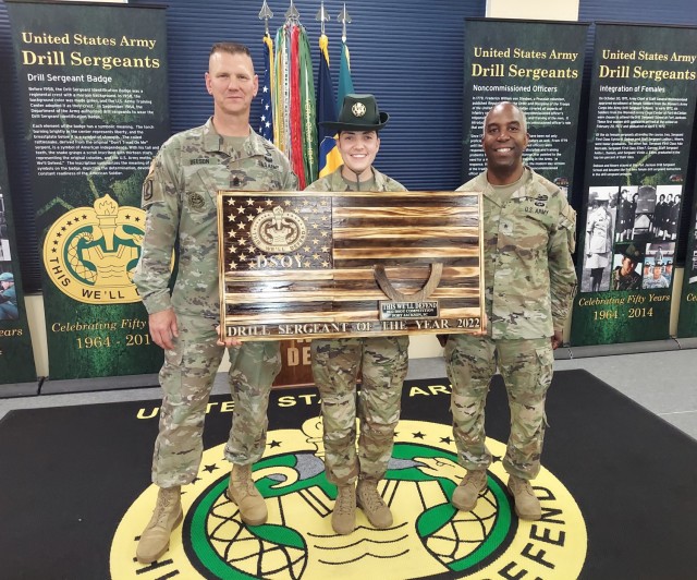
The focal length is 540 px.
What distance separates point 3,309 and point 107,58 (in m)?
1.78

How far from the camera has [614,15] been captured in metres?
4.32

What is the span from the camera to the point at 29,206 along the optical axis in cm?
375

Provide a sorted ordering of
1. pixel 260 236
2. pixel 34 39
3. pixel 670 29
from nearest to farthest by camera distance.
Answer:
1. pixel 260 236
2. pixel 34 39
3. pixel 670 29

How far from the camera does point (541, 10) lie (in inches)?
156

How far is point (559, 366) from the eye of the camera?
13.4ft

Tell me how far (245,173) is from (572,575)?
1839mm

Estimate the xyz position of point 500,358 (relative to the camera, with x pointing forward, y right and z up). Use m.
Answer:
(2.15, 0.60, -0.27)

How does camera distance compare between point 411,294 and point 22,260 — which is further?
point 22,260

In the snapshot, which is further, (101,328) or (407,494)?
(101,328)

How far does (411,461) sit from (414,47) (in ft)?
9.57

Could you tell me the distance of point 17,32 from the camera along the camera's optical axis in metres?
3.27

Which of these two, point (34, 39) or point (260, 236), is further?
point (34, 39)

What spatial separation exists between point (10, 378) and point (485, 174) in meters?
3.41

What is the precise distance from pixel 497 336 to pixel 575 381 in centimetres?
201

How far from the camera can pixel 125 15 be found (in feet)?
11.0

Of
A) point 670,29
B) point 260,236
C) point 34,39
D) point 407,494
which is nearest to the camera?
point 260,236

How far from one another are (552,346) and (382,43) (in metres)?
2.71

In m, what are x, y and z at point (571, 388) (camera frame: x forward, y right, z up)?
(3.62, 1.49, -0.66)

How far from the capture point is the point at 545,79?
3.90 m

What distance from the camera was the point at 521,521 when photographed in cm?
221

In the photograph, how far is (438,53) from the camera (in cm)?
401

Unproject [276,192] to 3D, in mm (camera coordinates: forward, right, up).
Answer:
(1823, -244, 328)
